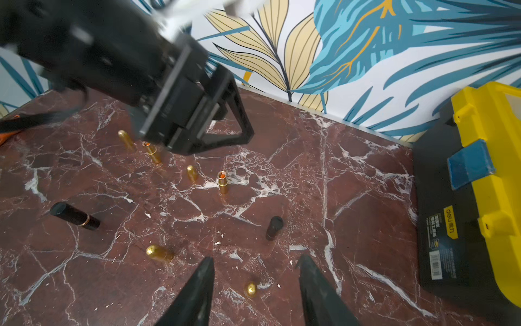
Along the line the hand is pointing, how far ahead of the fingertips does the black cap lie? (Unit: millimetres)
144 mm.
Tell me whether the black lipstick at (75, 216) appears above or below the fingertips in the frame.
Above.
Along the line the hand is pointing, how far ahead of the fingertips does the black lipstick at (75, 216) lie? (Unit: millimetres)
154 mm.
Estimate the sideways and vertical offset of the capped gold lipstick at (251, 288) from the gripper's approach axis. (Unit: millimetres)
7 mm to the left / 159 mm down.
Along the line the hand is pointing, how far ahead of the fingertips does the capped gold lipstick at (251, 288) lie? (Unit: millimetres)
82 mm.
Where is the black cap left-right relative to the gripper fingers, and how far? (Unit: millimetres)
27 mm to the right.
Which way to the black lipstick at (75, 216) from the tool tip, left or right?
Left.
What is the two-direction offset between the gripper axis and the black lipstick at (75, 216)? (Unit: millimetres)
284 mm to the left / 113 mm down.
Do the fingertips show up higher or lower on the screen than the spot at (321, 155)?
Lower.
